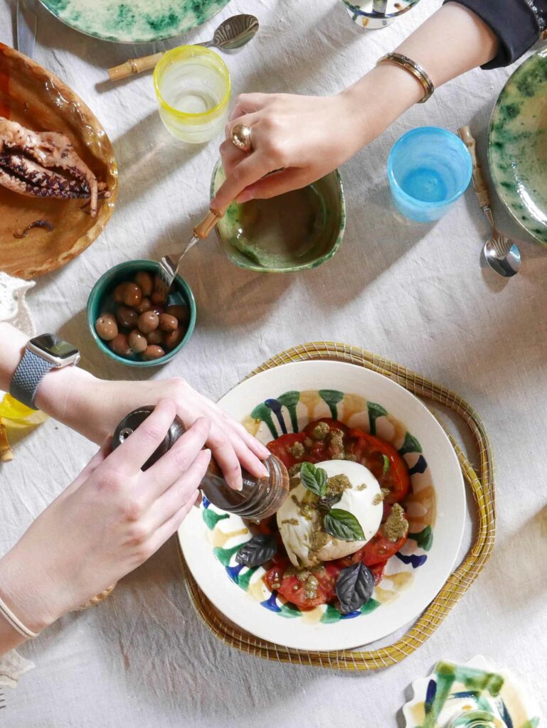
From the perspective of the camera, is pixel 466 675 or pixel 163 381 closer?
pixel 163 381

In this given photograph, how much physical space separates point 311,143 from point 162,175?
29cm

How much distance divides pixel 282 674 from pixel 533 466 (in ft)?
1.55

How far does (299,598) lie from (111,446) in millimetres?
360

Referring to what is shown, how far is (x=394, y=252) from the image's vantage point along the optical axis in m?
1.01

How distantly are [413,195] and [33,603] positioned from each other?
2.46 feet

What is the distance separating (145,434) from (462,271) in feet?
1.95

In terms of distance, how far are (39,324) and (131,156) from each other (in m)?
0.29

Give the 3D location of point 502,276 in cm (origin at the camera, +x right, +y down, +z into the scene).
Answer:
(34, -13, 101)

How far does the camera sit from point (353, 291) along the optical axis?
1006mm

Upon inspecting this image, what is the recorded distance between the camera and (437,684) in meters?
0.95

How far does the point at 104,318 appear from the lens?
0.94m

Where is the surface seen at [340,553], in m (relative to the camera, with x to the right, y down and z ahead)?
(0.09, 0.25, 0.89)

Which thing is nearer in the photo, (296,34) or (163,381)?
(163,381)

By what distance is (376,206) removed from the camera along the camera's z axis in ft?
3.33

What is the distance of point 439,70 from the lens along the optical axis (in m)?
0.89

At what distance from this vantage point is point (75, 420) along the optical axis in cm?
80

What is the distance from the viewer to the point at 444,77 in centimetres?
90

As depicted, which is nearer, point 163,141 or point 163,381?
point 163,381

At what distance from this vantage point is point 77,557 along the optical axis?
2.18 feet

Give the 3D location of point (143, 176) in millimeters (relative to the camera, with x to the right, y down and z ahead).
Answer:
(-197, -284, 1017)
